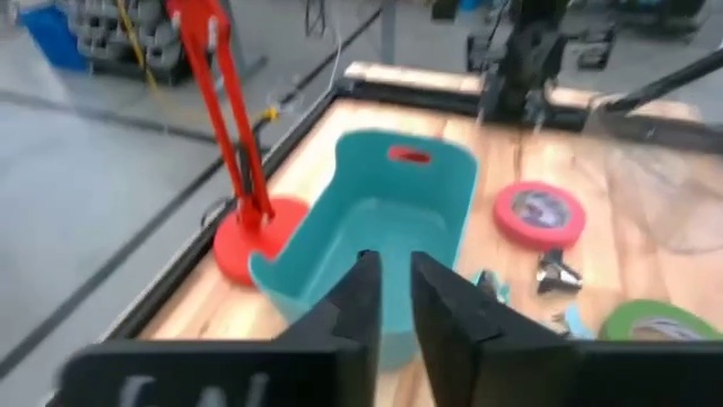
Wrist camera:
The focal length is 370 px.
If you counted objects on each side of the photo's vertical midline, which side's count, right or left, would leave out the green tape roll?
left
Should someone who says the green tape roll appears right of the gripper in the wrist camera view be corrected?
no
